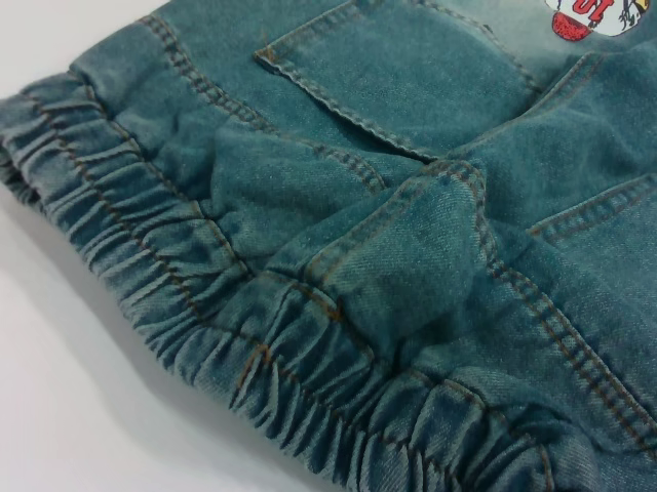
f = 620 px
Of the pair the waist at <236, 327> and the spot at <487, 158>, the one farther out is the spot at <487, 158>.
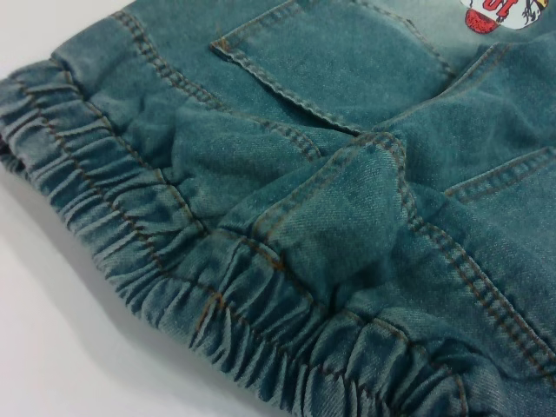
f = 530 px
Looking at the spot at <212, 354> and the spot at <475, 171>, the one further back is the spot at <475, 171>.
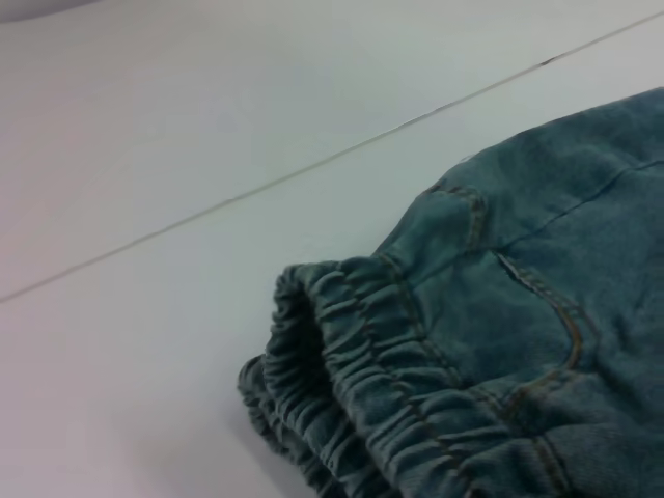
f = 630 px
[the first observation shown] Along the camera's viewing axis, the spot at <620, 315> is 9.4 in out.
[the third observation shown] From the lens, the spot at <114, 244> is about 14.4 in away.
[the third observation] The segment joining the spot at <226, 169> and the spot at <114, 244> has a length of 3.7 in.
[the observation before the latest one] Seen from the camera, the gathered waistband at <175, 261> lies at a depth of 8.5 in.
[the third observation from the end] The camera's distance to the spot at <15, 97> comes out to 9.0 in.
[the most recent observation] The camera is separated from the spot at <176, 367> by 11.3 in.
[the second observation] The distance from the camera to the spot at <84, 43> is 10.0 in.
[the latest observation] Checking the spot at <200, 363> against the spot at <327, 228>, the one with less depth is the spot at <200, 363>.
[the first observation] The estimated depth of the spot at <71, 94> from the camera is 9.4 in.
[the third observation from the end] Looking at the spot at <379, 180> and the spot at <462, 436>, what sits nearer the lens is the spot at <462, 436>.
